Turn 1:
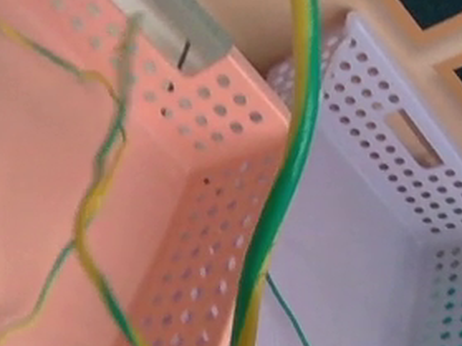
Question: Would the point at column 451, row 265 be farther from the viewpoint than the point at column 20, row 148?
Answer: yep

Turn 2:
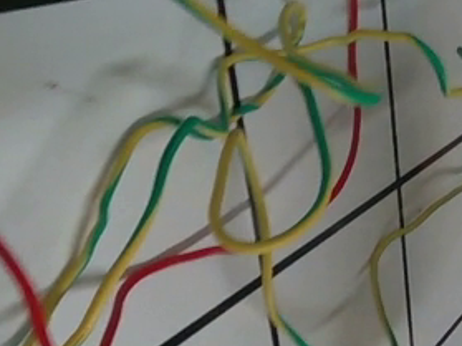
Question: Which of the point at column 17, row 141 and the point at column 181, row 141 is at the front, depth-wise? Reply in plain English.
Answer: The point at column 17, row 141 is closest.

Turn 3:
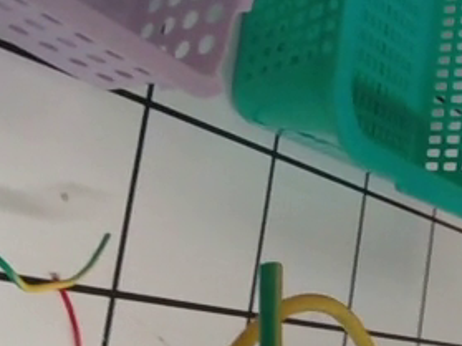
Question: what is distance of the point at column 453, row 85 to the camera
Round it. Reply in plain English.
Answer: Close to 51 cm.

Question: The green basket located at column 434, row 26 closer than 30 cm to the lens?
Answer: nope

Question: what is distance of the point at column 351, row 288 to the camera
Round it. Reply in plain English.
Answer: The point at column 351, row 288 sits about 46 cm away.

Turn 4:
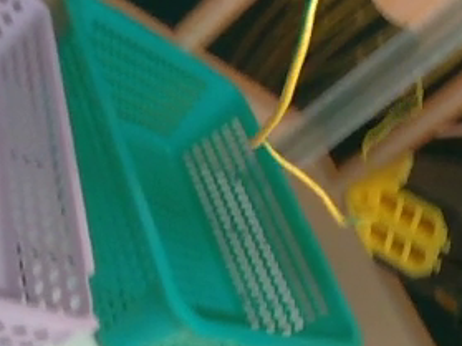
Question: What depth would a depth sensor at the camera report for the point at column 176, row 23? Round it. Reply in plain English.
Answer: Roughly 69 cm from the viewpoint.

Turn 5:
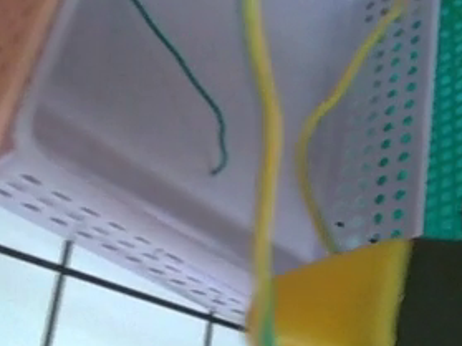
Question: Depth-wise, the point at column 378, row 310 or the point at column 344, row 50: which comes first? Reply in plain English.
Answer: Pretty sure it's the point at column 378, row 310.

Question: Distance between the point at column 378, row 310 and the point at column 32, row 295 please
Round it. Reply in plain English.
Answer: Close to 22 cm.

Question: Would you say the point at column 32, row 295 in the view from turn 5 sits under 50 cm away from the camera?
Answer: yep

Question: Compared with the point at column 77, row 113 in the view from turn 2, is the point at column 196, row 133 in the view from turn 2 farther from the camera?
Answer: yep

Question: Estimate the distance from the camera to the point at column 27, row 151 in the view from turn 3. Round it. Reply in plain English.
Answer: It's about 30 cm away.

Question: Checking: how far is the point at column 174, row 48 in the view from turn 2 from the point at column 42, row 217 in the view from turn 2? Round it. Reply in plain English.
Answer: Roughly 6 cm.

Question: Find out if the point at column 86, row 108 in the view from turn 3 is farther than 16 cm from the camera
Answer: yep

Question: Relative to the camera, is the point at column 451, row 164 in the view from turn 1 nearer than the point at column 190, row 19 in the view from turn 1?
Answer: nope

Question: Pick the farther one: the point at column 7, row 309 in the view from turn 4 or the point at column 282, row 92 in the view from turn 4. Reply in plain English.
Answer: I'd go with the point at column 282, row 92 in the view from turn 4.

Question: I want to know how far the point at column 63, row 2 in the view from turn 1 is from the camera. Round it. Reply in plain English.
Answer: It's about 36 cm away.

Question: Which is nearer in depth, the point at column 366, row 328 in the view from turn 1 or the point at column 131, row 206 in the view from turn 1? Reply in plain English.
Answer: The point at column 131, row 206 in the view from turn 1, it seems.

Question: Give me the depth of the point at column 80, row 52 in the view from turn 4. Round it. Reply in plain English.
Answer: Depth: 54 cm.

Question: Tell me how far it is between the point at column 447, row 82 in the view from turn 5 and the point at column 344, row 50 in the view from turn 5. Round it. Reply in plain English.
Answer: Close to 9 cm.

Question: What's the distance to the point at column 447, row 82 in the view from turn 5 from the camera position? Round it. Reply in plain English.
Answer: Approximately 48 cm.

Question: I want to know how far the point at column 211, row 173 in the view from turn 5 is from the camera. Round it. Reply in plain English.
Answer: Approximately 41 cm.

